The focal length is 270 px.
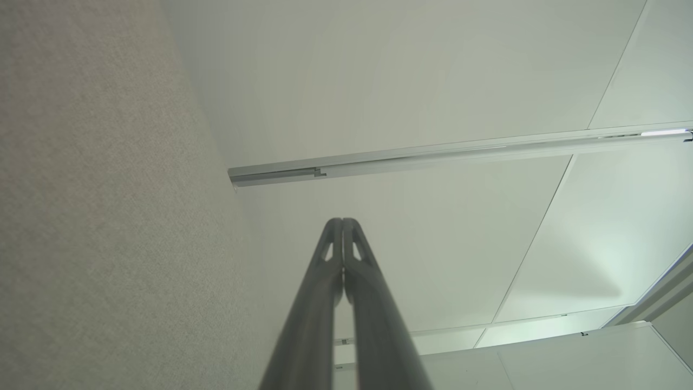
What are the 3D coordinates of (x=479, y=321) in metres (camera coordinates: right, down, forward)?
(0.646, 0.546, 1.290)

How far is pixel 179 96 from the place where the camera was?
0.283 m

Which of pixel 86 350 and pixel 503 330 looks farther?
pixel 503 330

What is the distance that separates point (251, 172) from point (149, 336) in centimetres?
57.5

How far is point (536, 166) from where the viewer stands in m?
0.779

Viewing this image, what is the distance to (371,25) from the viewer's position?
0.530 meters

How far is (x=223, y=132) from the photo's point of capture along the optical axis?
0.640 meters

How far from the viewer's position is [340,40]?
1.780 ft

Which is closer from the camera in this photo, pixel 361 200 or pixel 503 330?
pixel 361 200

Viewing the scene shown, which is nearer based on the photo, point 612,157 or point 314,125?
point 314,125

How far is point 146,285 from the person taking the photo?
0.198 m

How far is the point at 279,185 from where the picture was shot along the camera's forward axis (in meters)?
0.767

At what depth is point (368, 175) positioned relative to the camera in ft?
2.532

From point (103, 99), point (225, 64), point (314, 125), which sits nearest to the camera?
point (103, 99)

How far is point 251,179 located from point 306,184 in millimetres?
157

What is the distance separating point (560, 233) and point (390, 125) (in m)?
0.782

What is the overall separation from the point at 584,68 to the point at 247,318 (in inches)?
36.08

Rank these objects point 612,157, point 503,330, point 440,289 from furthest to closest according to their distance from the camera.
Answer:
1. point 503,330
2. point 440,289
3. point 612,157

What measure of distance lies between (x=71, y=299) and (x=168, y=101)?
202mm

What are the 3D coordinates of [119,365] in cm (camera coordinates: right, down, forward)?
(-15.1, 10.2, 16.6)

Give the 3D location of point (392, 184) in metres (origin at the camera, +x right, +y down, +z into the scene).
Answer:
(0.135, -0.077, 0.795)

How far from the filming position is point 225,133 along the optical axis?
642mm

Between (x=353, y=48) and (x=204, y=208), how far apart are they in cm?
46.2
